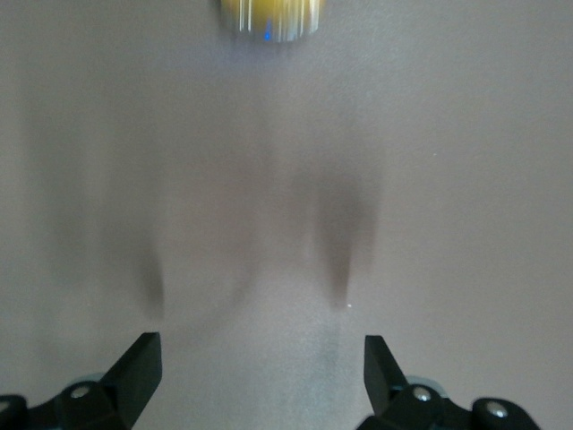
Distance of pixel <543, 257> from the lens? Roughly 18.4 cm
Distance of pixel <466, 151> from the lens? Roughly 17.0 cm
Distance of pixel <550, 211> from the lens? Roughly 18.0 cm
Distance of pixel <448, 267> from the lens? Roughly 18.0 cm
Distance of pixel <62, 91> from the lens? Roughly 14.9 cm
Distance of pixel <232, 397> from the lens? Roughly 18.2 cm
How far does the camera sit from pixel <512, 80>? Roughly 16.6 cm
